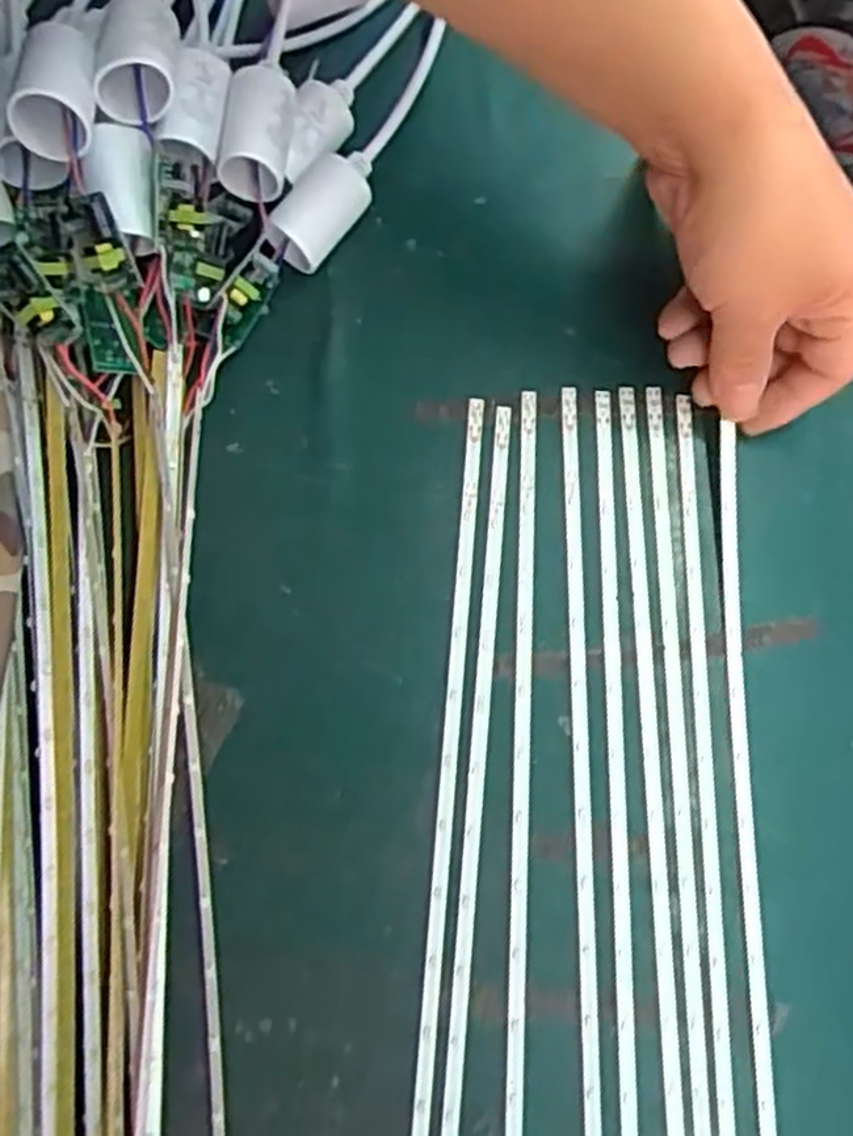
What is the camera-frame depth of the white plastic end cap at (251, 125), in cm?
35.8
